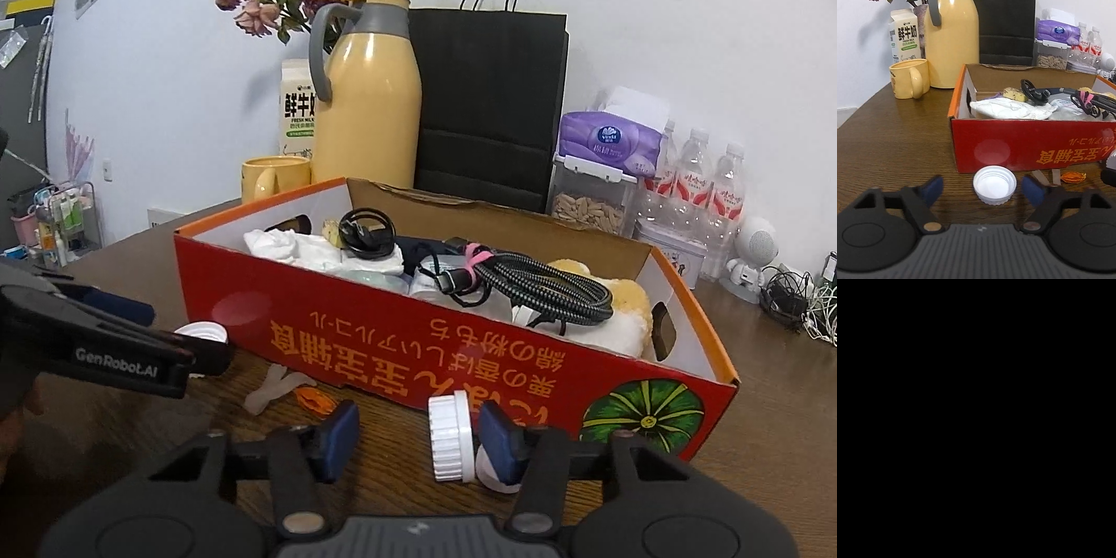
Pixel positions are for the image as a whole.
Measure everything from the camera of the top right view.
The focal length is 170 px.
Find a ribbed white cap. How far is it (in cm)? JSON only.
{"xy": [994, 188], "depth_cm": 15.2}
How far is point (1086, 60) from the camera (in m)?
0.52
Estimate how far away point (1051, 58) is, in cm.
46.0
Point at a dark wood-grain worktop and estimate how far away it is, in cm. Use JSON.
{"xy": [889, 143], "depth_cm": 23.1}
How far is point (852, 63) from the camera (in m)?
0.57
